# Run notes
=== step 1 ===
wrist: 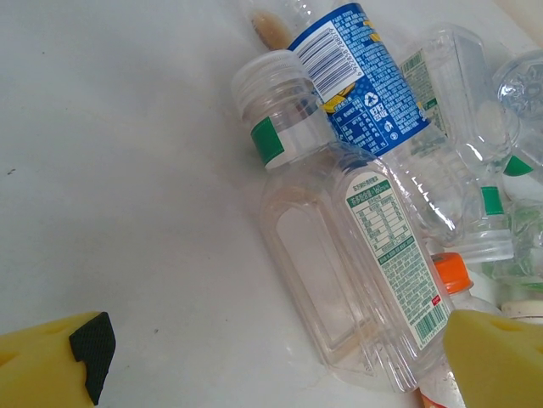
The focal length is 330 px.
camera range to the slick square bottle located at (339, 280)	14.0 centimeters
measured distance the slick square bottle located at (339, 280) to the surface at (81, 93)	14.6 centimeters
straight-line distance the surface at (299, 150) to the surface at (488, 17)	40.1 centimeters
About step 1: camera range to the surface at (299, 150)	15.6 centimeters
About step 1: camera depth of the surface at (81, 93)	15.5 centimeters
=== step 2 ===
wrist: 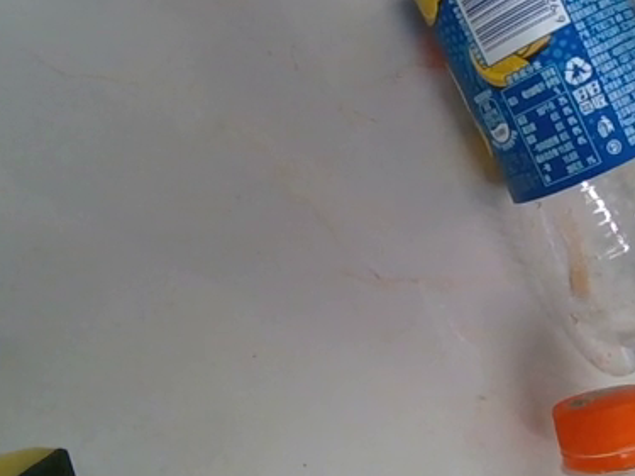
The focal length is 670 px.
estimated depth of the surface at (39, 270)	15.4 centimeters
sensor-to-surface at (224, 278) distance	17.1 centimeters
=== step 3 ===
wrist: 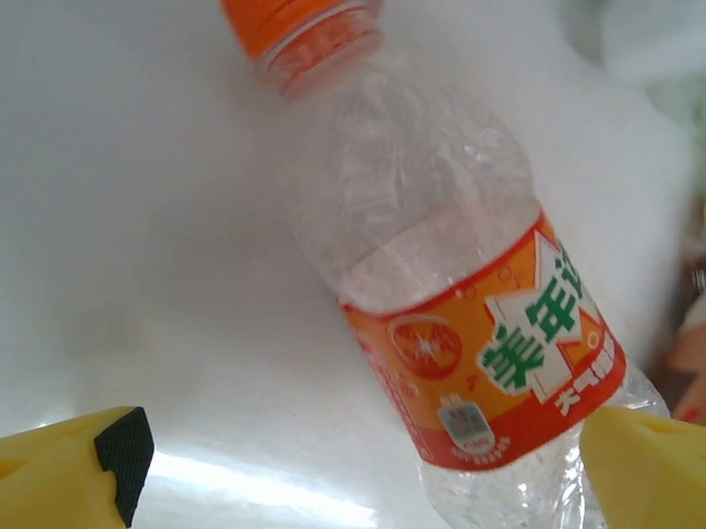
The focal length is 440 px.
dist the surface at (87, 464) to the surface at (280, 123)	9.0 centimeters
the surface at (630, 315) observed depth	16.6 centimeters
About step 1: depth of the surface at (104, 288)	13.9 centimeters
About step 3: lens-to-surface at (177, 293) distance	11.5 centimeters
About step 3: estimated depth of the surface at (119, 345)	11.1 centimeters
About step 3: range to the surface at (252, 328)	12.1 centimeters
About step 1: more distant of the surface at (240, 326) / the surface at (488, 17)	the surface at (488, 17)
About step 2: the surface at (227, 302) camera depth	17.1 centimeters
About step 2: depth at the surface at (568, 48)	16.8 centimeters
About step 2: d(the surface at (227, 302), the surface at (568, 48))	11.0 centimeters
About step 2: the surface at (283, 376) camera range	17.3 centimeters
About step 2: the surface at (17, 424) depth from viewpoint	14.7 centimeters
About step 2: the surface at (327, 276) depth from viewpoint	18.4 centimeters
